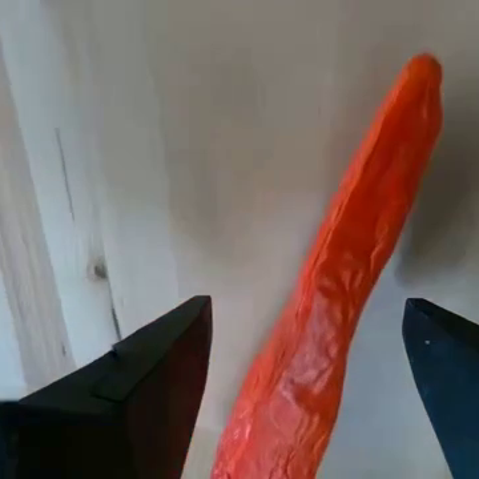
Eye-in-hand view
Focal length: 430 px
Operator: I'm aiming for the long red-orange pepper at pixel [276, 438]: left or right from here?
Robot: left
